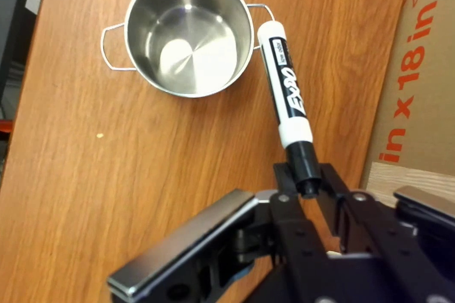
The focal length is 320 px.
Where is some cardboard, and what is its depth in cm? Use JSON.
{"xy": [450, 131], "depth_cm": 24.1}
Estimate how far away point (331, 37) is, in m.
0.318
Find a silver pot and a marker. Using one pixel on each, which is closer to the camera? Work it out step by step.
Silver pot: pixel (188, 29), depth ≈ 29.7 cm
Marker: pixel (295, 131), depth ≈ 16.7 cm
Compare the depths: 16.7 < 29.7
Closer to the camera: marker
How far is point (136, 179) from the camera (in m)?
0.300
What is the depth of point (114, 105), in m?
0.293
